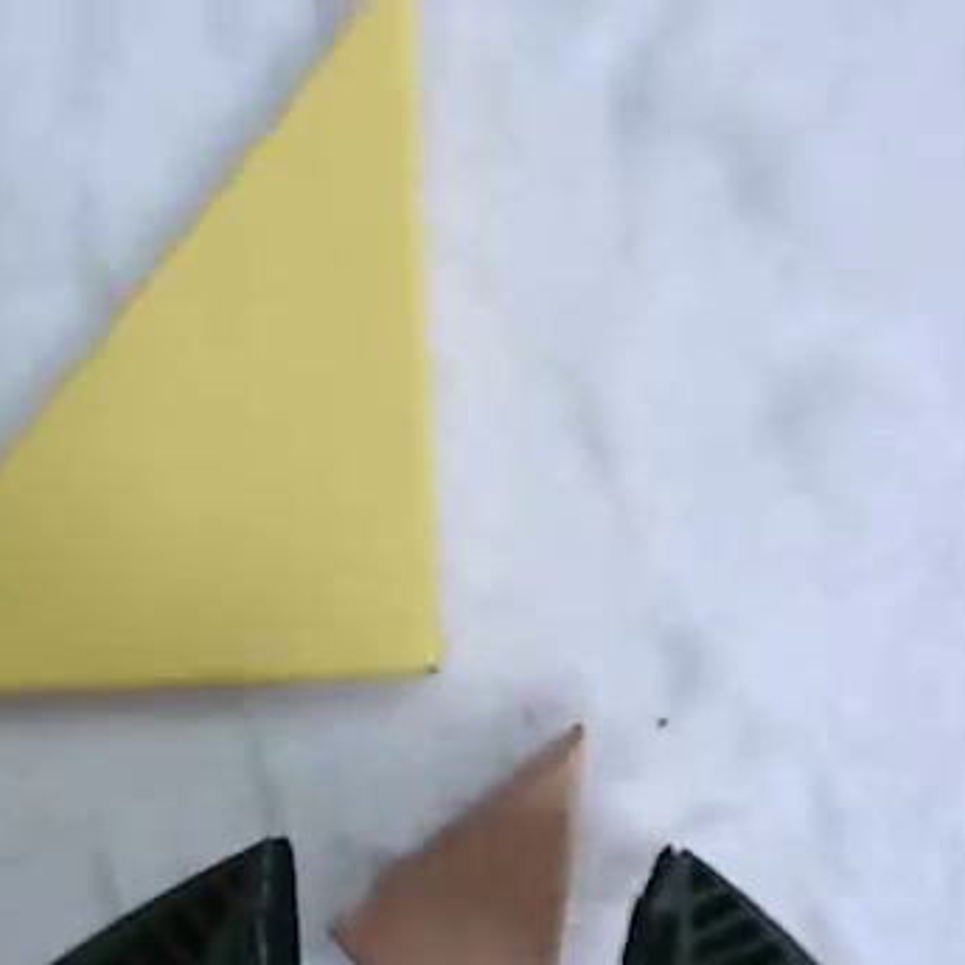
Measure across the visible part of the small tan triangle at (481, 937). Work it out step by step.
Physical size ≈ 2.3 cm
Edge pixels: (342, 920), (559, 947)
Apparent size = √((559 − 342)² + (947 − 920)²) = 219 px
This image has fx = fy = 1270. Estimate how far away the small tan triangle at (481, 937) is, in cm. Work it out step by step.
Distance = focal length × physical size / apparent size = 1270 × 2.3 / 219 = 13.3 cm
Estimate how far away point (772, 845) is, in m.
0.135
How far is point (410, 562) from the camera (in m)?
0.131
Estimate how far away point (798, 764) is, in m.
0.133
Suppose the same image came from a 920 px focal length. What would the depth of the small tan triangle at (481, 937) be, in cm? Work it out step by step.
Distance = focal length × physical size / apparent size = 920 × 2.3 / 219 = 9.7 cm
